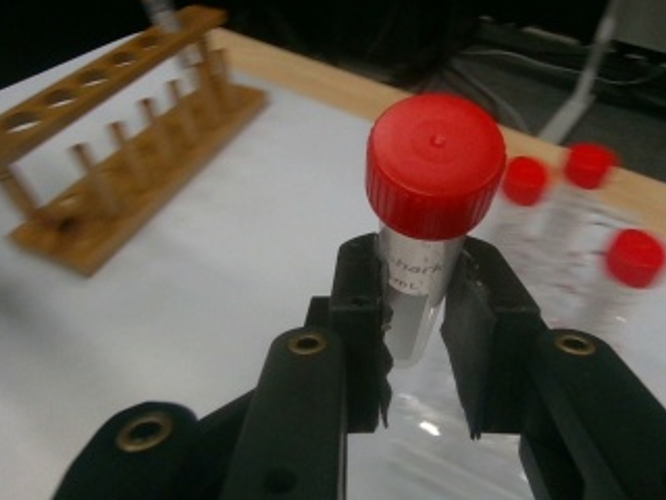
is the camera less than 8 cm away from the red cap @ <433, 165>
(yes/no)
Yes
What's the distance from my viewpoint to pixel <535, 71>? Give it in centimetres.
172.2 cm, roughly.
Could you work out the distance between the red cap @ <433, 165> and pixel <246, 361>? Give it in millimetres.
approx 235 mm
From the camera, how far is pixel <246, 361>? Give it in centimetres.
Somewhere near 27.1 cm.
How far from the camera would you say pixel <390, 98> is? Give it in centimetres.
Maybe 49.4 cm.
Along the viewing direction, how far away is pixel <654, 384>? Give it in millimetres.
246 mm or so.
